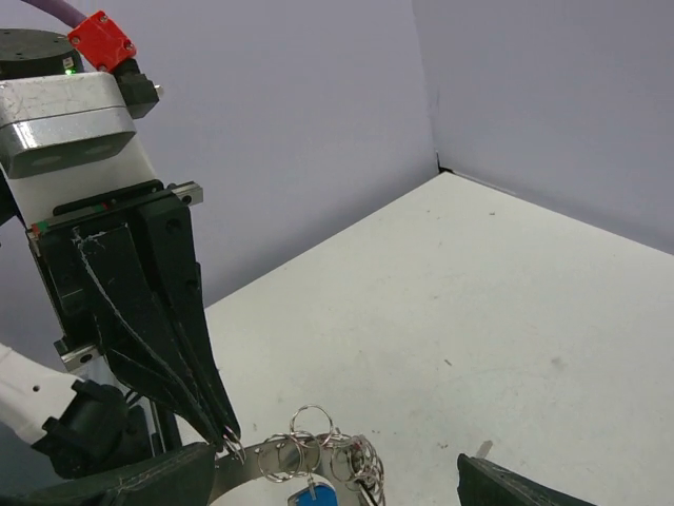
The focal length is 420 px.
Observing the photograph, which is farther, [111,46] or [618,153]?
[618,153]

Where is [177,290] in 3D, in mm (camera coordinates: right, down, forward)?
(-74, 18, 193)

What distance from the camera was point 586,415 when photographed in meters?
0.423

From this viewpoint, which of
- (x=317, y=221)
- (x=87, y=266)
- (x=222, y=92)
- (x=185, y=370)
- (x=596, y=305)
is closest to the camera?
(x=87, y=266)

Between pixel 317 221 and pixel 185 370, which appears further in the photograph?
pixel 317 221

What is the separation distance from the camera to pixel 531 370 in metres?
0.479

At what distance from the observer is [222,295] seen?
2.748ft

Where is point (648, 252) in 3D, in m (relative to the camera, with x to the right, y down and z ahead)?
(0.428, 0.001, 0.559)

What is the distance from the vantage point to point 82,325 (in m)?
0.209

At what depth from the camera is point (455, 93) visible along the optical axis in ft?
2.676

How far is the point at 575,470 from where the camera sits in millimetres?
388

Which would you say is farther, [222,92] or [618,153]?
[222,92]

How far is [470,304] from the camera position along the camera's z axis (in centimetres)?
58.0

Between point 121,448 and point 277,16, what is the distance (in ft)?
2.156

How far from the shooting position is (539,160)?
729 mm

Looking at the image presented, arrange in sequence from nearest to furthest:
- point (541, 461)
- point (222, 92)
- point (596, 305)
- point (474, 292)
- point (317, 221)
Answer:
point (541, 461) → point (596, 305) → point (474, 292) → point (222, 92) → point (317, 221)

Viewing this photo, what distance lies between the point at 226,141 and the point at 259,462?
1.966 ft

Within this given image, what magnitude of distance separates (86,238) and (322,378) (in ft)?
1.415

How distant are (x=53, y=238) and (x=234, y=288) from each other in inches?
27.02

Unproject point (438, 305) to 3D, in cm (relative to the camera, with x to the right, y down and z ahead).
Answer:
(14.9, 7.7, 59.6)

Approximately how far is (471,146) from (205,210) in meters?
0.546

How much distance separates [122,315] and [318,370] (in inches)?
16.36

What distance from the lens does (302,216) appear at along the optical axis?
2.797 feet
